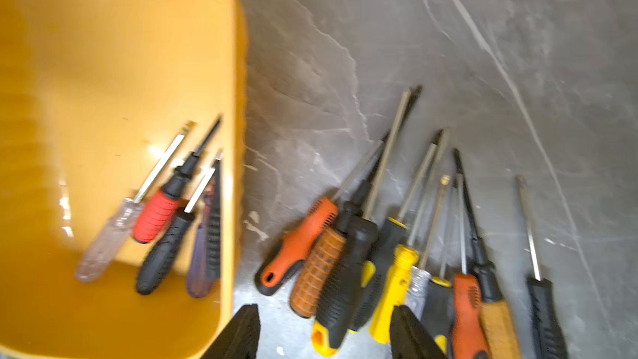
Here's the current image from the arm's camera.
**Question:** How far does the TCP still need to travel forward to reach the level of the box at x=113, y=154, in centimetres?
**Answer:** 11.6cm

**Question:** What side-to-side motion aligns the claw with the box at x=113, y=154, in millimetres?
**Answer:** left 157mm

